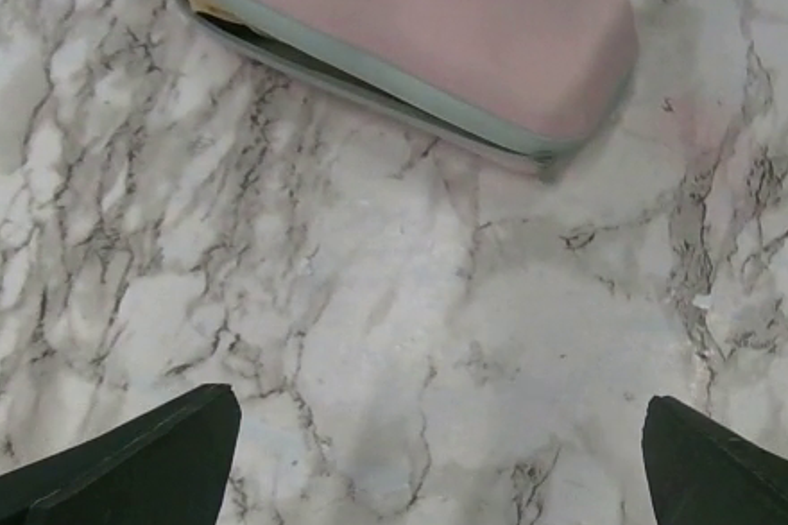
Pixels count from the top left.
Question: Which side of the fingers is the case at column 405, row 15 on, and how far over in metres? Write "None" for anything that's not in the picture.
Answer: Left 0.013 m

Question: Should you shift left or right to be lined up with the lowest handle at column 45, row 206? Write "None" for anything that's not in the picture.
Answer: None

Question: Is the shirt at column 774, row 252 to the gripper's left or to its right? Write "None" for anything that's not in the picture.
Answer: None

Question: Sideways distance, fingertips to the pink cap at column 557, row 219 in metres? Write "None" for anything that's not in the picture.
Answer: None

